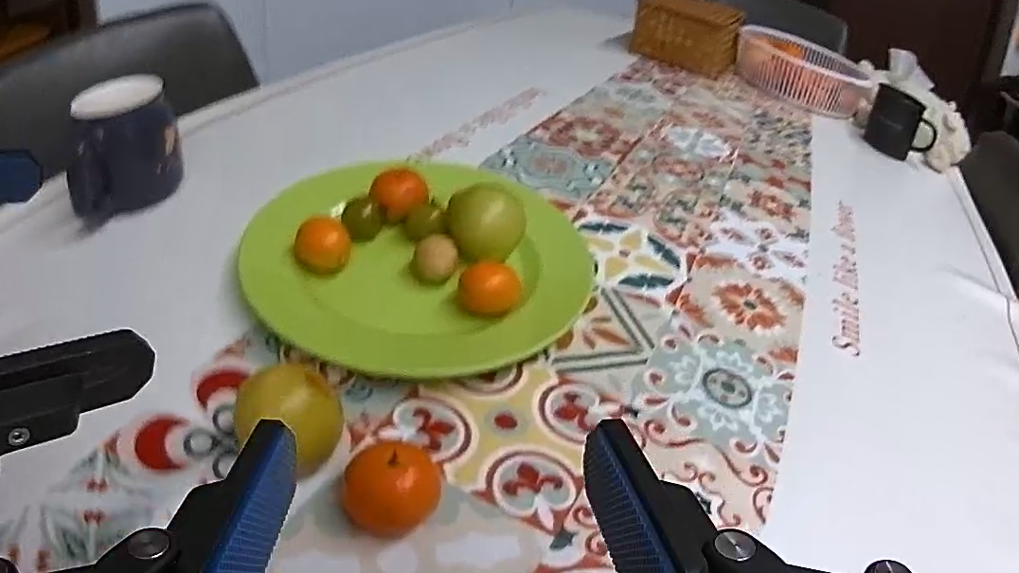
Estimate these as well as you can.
1. check: width of the orange at (390, 488) < 2 centimetres? (Y/N)
N
2. Which is the more faraway one, the black mug at (896, 121) or the wicker box at (688, 31)?
wicker box
3. What's the depth to the dark blue mug at (124, 150) (cm)?
37.8
4. Give me the direct distance from the green plate at (336, 316) to the pink basket at (800, 64). In cm, please.
81.5
5. How far is the orange at (390, 488) from where the picture was taken (cm)?
21.5
